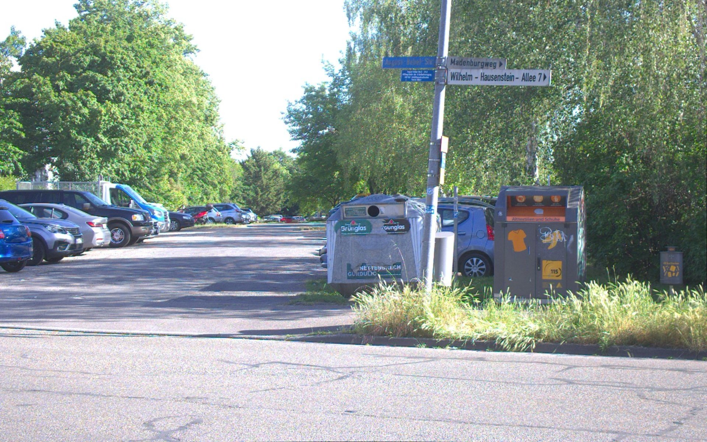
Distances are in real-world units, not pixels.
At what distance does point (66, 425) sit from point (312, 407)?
2.01 m

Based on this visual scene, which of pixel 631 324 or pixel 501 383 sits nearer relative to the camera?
pixel 501 383

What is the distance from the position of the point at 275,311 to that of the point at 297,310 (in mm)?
323

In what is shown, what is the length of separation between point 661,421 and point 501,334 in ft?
19.1

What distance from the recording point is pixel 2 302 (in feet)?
66.3

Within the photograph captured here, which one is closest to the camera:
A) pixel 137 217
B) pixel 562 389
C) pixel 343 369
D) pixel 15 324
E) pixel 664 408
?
pixel 664 408

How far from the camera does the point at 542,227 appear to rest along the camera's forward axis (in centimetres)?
1826

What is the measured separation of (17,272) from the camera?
88.8 feet

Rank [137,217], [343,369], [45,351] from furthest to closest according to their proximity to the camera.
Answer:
[137,217] → [45,351] → [343,369]

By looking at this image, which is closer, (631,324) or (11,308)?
(631,324)

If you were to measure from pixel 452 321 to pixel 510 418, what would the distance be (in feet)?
19.6

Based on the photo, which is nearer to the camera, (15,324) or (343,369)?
(343,369)

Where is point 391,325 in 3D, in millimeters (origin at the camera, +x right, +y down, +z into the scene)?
(502, 1334, 15553)

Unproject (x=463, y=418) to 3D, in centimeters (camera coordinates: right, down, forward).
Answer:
(84, 150, 943)

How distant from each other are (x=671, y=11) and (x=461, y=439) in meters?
11.3

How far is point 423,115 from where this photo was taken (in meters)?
55.5

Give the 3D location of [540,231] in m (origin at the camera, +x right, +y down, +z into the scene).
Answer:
(2.74, 0.22, 18.27)

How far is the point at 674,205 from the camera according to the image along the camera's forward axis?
22960mm

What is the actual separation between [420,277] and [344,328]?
2.83 metres

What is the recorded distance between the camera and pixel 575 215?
18.4 metres

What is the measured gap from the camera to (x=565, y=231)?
59.7 feet

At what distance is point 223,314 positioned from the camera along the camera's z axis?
60.6ft

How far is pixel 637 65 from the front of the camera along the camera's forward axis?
63.5ft
